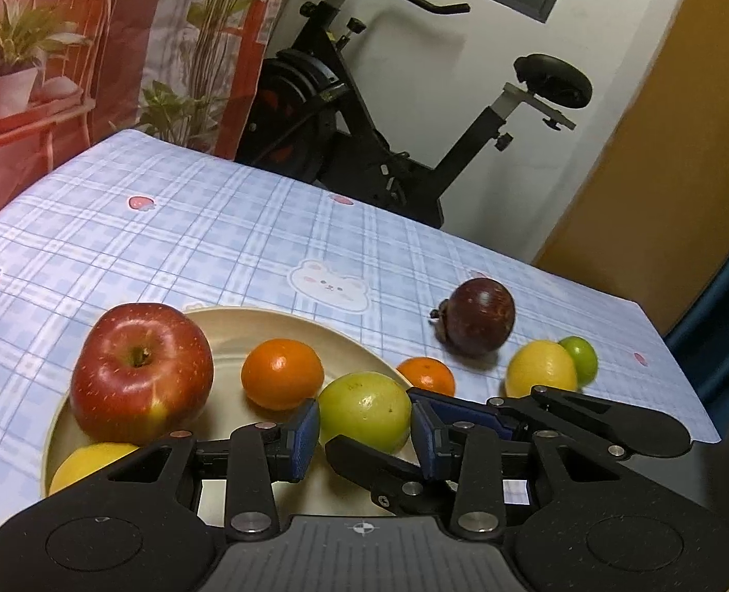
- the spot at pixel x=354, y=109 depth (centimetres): 100.2
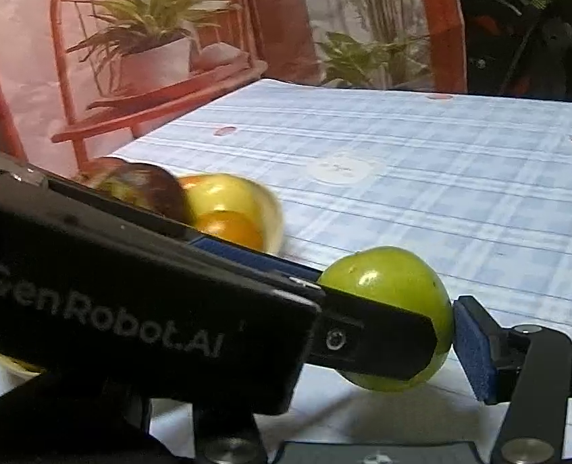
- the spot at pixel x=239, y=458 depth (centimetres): 6.2
